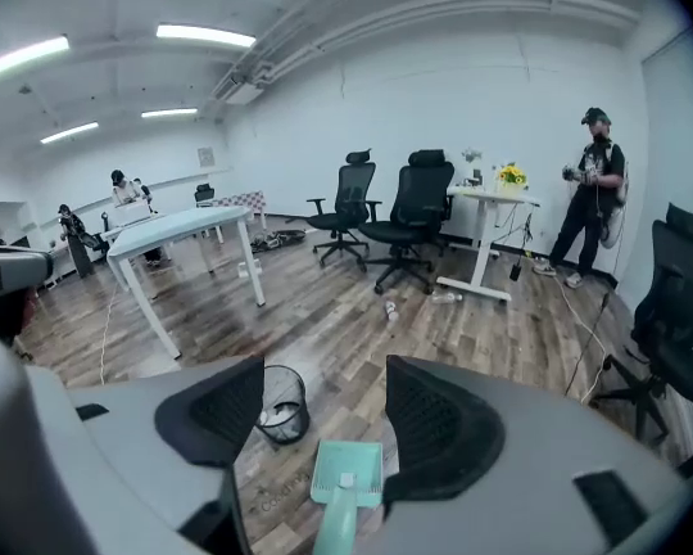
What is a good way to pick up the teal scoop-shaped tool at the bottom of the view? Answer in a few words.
Grip its handle and keep it level.
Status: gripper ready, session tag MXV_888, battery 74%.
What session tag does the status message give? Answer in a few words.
MXV_888
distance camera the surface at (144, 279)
1.8 meters.
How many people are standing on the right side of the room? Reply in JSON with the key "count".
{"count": 1}
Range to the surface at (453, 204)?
2.2 meters.
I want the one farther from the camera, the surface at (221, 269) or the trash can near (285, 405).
The surface at (221, 269).
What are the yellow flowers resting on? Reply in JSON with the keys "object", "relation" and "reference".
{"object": "yellow flowers", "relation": "on", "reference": "white table"}
